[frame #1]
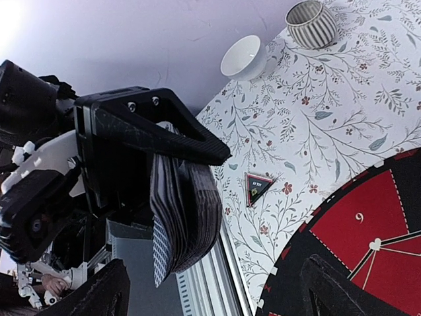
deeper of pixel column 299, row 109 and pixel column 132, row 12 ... Pixel column 132, row 12.
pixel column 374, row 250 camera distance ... 0.210 m.
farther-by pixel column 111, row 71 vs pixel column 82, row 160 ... 0.404 m.
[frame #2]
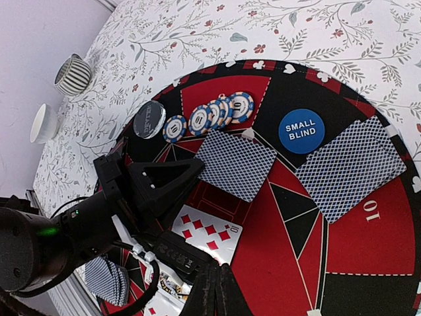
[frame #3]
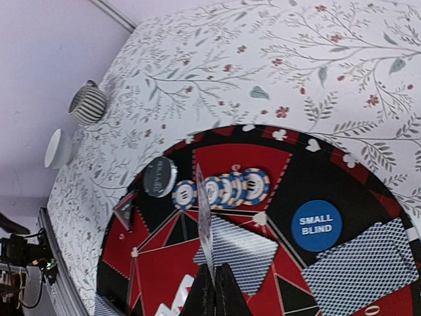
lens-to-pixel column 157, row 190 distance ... 0.310 m.
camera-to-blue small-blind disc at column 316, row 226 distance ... 0.186 m.
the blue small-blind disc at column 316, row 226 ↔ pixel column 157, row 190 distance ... 0.213 m.
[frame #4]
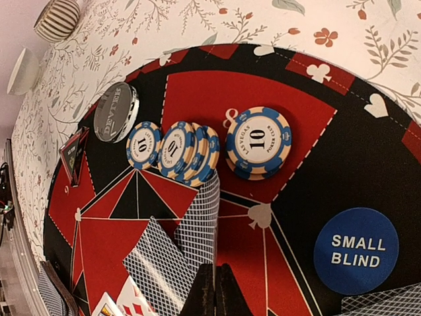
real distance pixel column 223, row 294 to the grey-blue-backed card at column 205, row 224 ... 0.066 m.
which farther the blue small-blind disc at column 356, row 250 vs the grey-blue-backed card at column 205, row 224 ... The grey-blue-backed card.
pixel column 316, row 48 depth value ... 0.125 m.
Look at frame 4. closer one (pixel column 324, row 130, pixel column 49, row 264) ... Pixel column 324, row 130.
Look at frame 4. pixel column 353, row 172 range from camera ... 0.104 m.
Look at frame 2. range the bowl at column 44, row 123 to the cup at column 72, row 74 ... 0.158 m.
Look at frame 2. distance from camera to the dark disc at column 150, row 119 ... 0.324 m.
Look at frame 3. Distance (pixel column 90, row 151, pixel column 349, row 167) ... 0.539 m.
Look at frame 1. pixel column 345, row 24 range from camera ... 0.351 m.
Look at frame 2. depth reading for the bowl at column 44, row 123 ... 0.490 m.
